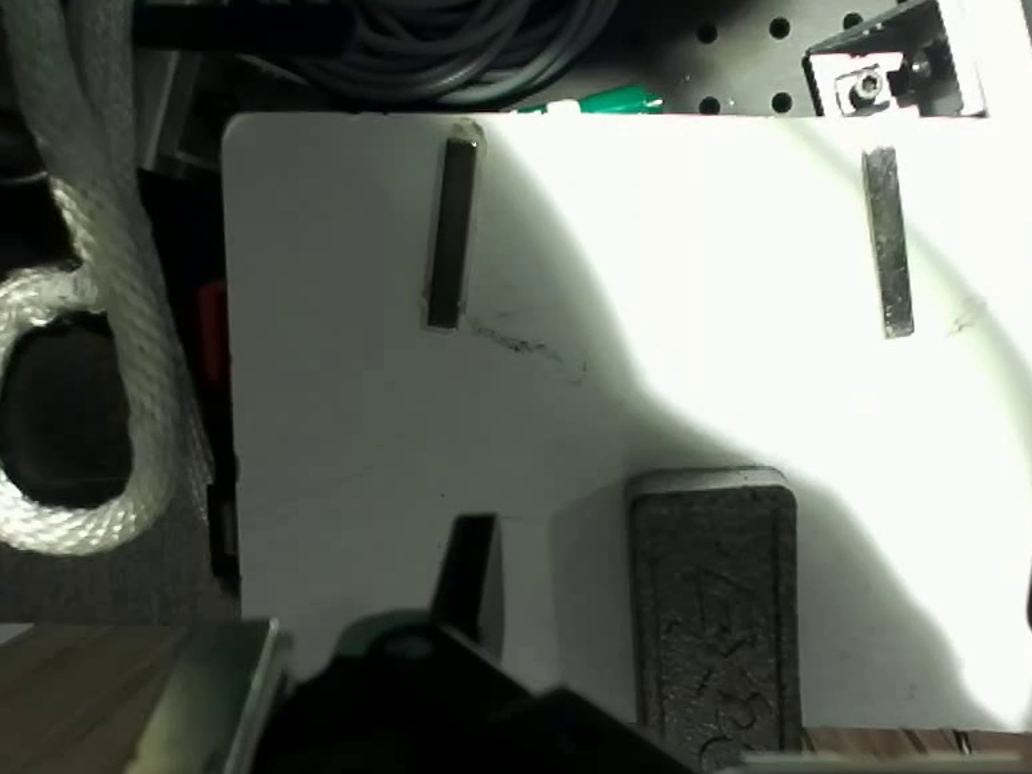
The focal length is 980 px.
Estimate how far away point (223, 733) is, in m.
0.097
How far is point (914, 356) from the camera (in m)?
0.311
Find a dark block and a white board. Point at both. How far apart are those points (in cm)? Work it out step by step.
Dark block: at (714, 604), depth: about 30.0 cm
White board: at (384, 460), depth: about 32.2 cm
Offset across the image: about 11.4 cm
Depth offset = 32.2 - 30.0 = 2.2 cm
Total distance = sqrt(offset across the image^2 + depth offset^2) = sqrt(11.4^2 + 2.2^2) = 11.6 cm
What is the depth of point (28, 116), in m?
0.296
